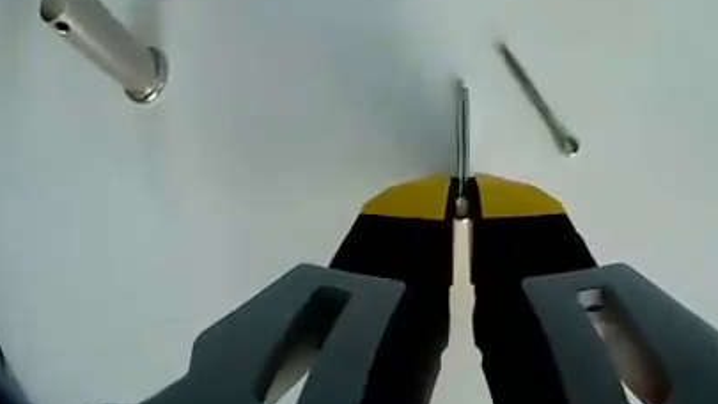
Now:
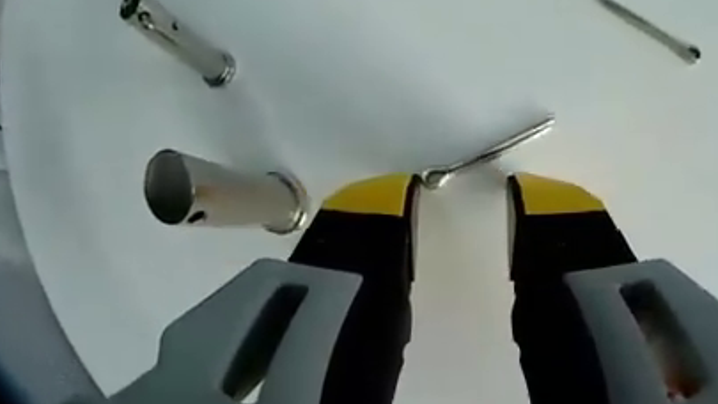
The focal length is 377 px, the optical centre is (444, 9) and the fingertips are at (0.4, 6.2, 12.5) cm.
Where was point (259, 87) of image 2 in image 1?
out of view
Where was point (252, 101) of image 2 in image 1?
out of view
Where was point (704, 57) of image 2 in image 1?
[580, 154]
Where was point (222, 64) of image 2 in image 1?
out of view
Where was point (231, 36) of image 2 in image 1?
out of view
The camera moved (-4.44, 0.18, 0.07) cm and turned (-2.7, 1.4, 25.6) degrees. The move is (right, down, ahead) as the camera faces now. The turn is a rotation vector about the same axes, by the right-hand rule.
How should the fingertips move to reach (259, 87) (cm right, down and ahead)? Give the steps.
In image 1: out of view, so can't triangulate
Depth ≈ 14.6 cm
Right of the camera ≈ -8.0 cm
Down from the camera ≈ 3.4 cm
From the fingertips = (right, down, depth) − fingertips = (-8.0, 3.4, 14.6) − (0.4, 6.2, 12.5) = (-8.4, -2.8, 2.1) cm
If I closed now, would that point be between the fingertips? no
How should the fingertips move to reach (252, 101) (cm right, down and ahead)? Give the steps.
In image 1: out of view, so can't triangulate
Depth ≈ 14.3 cm
Right of the camera ≈ -8.2 cm
Down from the camera ≈ 3.9 cm
From the fingertips = (right, down, depth) − fingertips = (-8.2, 3.9, 14.3) − (0.4, 6.2, 12.5) = (-8.6, -2.3, 1.8) cm
If I closed now, would that point be between the fingertips? no
